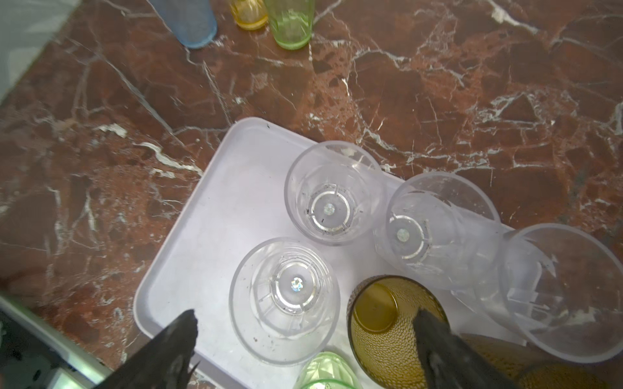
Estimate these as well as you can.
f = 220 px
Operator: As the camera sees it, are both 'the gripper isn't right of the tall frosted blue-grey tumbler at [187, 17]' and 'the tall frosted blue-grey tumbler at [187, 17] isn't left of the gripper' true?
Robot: No
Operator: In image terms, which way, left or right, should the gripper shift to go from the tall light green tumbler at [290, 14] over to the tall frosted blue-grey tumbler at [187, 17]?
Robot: Left
